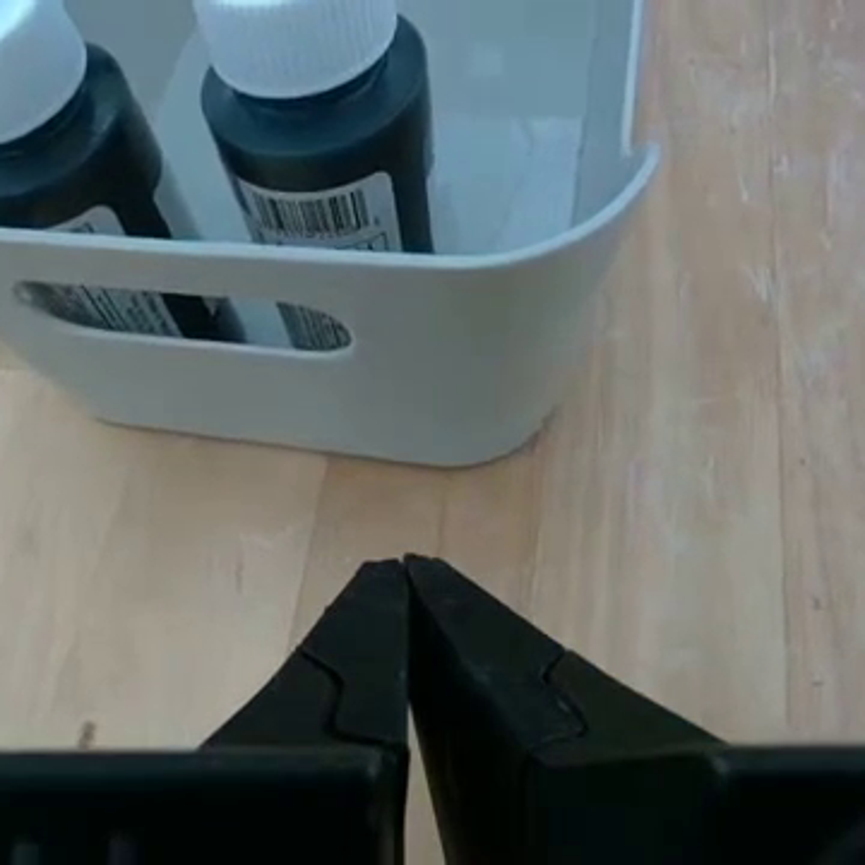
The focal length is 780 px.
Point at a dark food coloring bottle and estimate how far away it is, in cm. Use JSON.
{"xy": [313, 97], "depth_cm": 10.6}
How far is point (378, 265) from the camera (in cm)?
9.6
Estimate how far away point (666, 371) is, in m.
0.172
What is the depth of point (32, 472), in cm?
19.0
